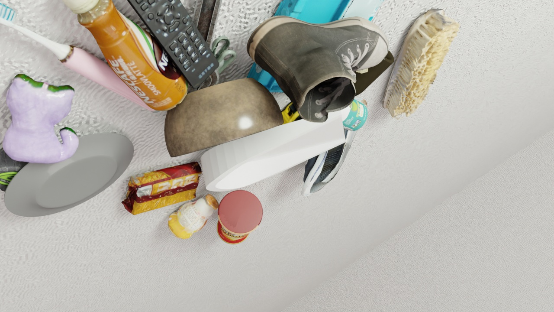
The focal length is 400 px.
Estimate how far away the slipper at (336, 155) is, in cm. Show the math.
Opposite edges: (366, 103), (302, 195)
True span parallel to the image plane ≈ 24.3 cm
Span in pixels = √((366 - 302)² + (195 - 103)²) = 112 px
Depth = focal length × true span / span in pixels = 400 × 24.3 / 112 = 86.8 cm
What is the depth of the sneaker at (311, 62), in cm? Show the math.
Opposite edges: (271, 17), (347, 106)
True span parallel to the image plane ≈ 15.6 cm
Span in pixels = √((347 - 271)² + (106 - 17)²) = 117 px
Depth = focal length × true span / span in pixels = 400 × 15.6 / 117 = 53.3 cm
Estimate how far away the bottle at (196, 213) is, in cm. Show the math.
Opposite edges: (171, 232), (215, 198)
True span parallel to the image plane ≈ 11.4 cm
Span in pixels = √((215 - 171)² + (232 - 198)²) = 56 px
Depth = focal length × true span / span in pixels = 400 × 11.4 / 56 = 81.4 cm
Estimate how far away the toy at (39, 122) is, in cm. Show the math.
Opposite edges: (25, 74), (25, 162)
True span parallel to the image plane ≈ 9.9 cm
Span in pixels = 162 - 74 = 88 px
Depth = focal length × true span / span in pixels = 400 × 9.9 / 88 = 45.0 cm
